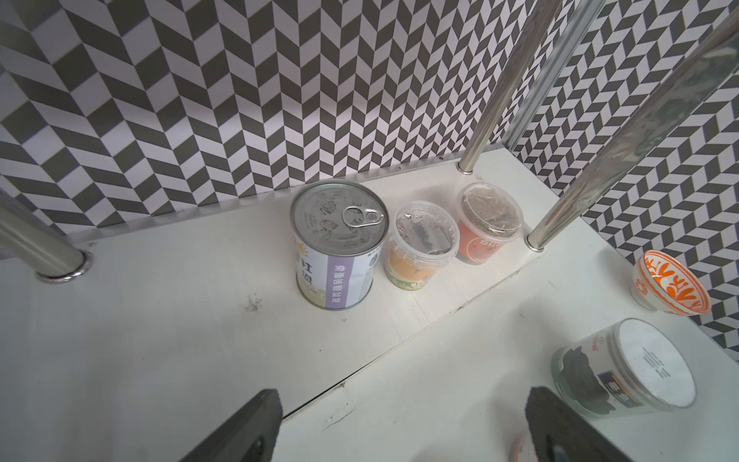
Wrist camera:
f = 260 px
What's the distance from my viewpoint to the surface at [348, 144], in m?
0.411 metres
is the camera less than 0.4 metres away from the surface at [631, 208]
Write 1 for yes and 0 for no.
0
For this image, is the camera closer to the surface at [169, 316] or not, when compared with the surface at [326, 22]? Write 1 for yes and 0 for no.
1
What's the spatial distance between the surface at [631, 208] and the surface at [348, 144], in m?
0.602 metres
